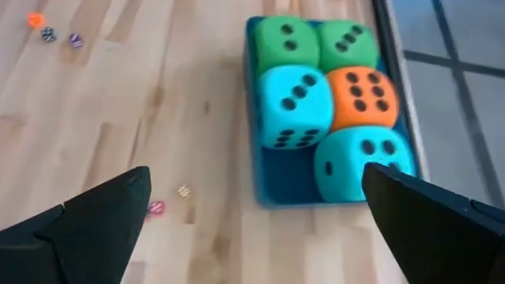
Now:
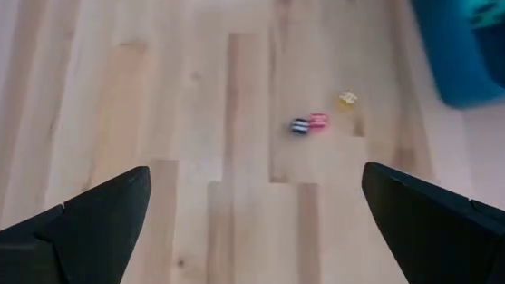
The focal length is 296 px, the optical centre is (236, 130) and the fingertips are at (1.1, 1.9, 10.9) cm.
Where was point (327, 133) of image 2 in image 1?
[163, 219]
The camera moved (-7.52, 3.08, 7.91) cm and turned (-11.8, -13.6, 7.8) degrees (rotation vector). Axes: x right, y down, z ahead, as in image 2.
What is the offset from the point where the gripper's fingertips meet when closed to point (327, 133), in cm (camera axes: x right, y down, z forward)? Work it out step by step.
Same point in image 1: (163, 219)
Lens distortion: small
With the camera's turn undone = (163, 219) rotated by (11.8, 13.6, -7.8) degrees = (244, 158)
Disparity in x = 244 - 327 = -83 px
Pixels from centre = 244 - 236 = 8 px
Depth = (focal length * move right - pixels from centre * move ahead) / disparity = (296 * (-7.52) - 8 * 7.91) / (-83) = (-2225.92 - 63.28) / (-83) = -2289.2 / (-83) = 27.6 cm
Right of the camera = (x - centre x) * depth / focal length = (327 - 236) * 27.6 / 296 = 8.5 cm
Down from the camera = (y - centre y) * depth / focal length = (133 - 130) * 27.6 / 296 = 0.3 cm
From the fingertips = (right, down, depth) - fingertips = (8.5, 0.3, 27.6) - (1.1, 1.9, 10.9) = (7.4, -1.6, 16.7) cm
Is that point where the fingertips would close? no
